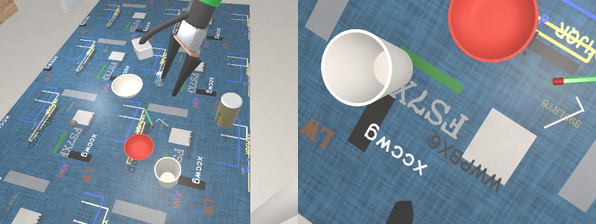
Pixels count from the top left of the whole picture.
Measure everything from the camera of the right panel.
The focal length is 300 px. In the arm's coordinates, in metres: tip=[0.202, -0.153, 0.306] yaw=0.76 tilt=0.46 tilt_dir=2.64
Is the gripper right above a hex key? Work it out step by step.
Hex key: pixel (568, 116)
Going straight down, the gripper lands at: (522, 116)
Gap right in the image ≈ 0.052 m
Gap up in the image ≈ 0.002 m
Image right, in the arm's axes = (cos(yaw), sin(yaw)) = (cos(0.76), sin(0.76)) = (0.725, 0.689)
Image up, in the arm's axes = (-sin(yaw), cos(yaw)) = (-0.689, 0.725)
Move = gap right * image right + gap up * image up = 0.052 * (0.725, 0.689) + 0.002 * (-0.689, 0.725) = (0.036, 0.037) m
Target = tip + move = (0.202, -0.153) + (0.036, 0.037) = (0.238, -0.116) m
Distance to move = sqrt(0.036^2 + 0.037^2) = 0.052 m
Lined up (within 0.02 m)? 0.052 >= 0.02, so no
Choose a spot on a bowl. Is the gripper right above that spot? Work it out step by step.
Bowl: pixel (493, 16)
Going straight down, the gripper lands at: (522, 116)
Gap right in the image ≈ -0.034 m
Gap up in the image ≈ 0.115 m
Image right, in the arm's axes = (cos(yaw), sin(yaw)) = (cos(0.76), sin(0.76)) = (0.725, 0.689)
Image up, in the arm's axes = (-sin(yaw), cos(yaw)) = (-0.689, 0.725)
Move = gap right * image right + gap up * image up = -0.034 * (0.725, 0.689) + 0.115 * (-0.689, 0.725) = (-0.104, 0.060) m
Target = tip + move = (0.202, -0.153) + (-0.104, 0.060) = (0.098, -0.093) m
Distance to move = sqrt((-0.104)^2 + 0.060^2) = 0.120 m
Lined up (within 0.02 m)? 0.120 >= 0.02, so no
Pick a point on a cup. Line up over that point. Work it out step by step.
Cup: pixel (364, 67)
Going straight down, the gripper lands at: (522, 116)
Gap right in the image ≈ -0.185 m
Gap up in the image ≈ 0.057 m
Image right, in the arm's axes = (cos(yaw), sin(yaw)) = (cos(0.76), sin(0.76)) = (0.725, 0.689)
Image up, in the arm's axes = (-sin(yaw), cos(yaw)) = (-0.689, 0.725)
Move = gap right * image right + gap up * image up = -0.185 * (0.725, 0.689) + 0.057 * (-0.689, 0.725) = (-0.173, -0.086) m
Target = tip + move = (0.202, -0.153) + (-0.173, -0.086) = (0.029, -0.239) m
Distance to move = sqrt((-0.173)^2 + (-0.086)^2) = 0.193 m
Lined up to begin with (within 0.02 m)? 0.193 >= 0.02, so no
